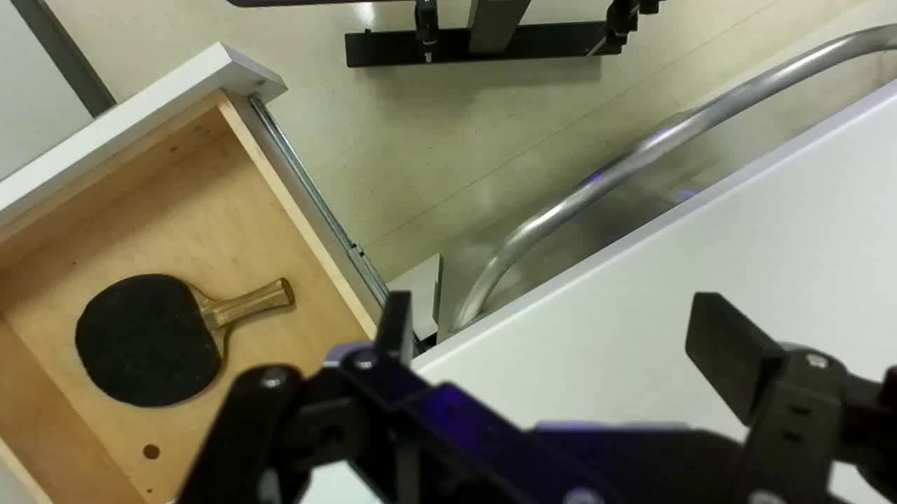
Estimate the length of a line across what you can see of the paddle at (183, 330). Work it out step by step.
Actual span ≈ 14.2 cm
Opposite edges: (182, 402), (185, 281)
Span in the image = √((185 − 182)² + (402 − 281)²) = 121 px
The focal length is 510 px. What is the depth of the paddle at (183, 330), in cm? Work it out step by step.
Distance from the camera = focal length × actual span ÷ span in the image = 510 × 14.2 ÷ 121 = 59.9 cm
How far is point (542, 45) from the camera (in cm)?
116.1
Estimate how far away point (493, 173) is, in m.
1.277
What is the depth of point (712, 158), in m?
1.170
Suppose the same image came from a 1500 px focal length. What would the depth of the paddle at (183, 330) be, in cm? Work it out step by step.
Distance from the camera = focal length × actual span ÷ span in the image = 1500 × 14.2 ÷ 121 = 176.0 cm
